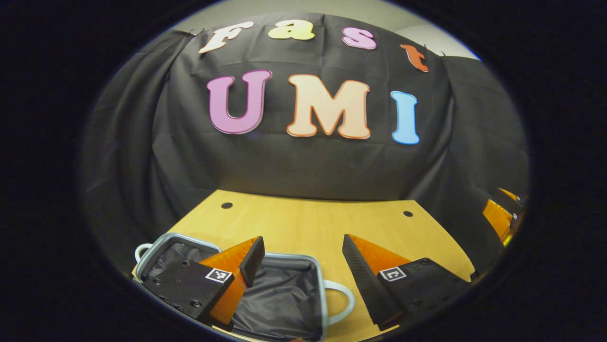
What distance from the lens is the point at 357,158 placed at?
0.589 metres

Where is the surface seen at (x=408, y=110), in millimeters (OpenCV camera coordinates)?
(473, -322, 506)

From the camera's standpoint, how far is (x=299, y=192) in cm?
66.0

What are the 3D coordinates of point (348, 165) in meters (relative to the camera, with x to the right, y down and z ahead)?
(0.186, -0.039, 0.601)

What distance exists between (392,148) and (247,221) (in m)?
0.678

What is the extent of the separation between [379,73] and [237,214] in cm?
90.4

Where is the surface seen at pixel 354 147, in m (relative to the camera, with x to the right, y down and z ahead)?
(0.205, -0.121, 0.569)

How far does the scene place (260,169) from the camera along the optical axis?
0.620m

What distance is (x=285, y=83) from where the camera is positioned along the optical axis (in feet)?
1.562

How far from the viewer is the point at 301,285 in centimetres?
25.2

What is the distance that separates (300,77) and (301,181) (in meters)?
0.480

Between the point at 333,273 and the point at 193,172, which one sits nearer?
the point at 333,273

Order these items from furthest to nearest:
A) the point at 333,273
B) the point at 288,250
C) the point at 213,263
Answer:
1. the point at 288,250
2. the point at 333,273
3. the point at 213,263

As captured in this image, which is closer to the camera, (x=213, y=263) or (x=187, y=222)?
(x=213, y=263)

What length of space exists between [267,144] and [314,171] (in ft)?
0.742

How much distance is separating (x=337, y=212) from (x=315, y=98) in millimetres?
510

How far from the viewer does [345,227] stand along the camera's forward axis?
0.495m

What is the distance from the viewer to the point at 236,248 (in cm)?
10.4

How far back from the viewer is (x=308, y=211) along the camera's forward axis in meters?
0.590

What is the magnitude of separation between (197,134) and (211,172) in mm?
225

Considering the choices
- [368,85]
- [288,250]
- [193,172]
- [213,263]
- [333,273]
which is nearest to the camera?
[213,263]

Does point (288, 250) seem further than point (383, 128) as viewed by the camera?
No

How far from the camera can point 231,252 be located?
0.311 feet
